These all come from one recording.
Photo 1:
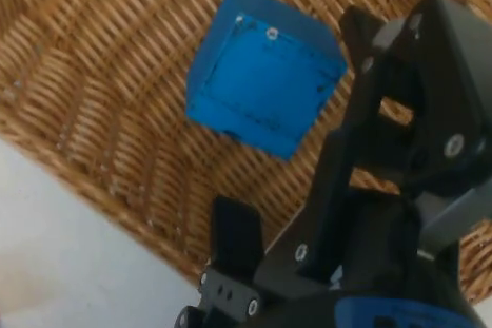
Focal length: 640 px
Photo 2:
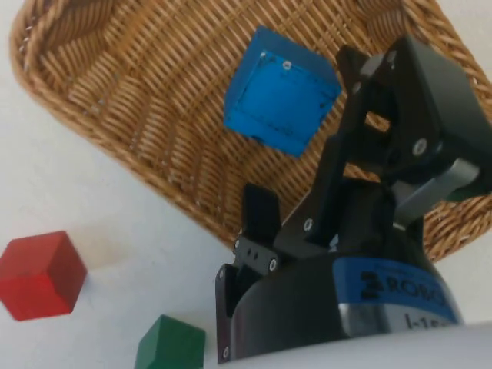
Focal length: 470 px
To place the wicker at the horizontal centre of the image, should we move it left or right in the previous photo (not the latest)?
right
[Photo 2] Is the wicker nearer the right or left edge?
left
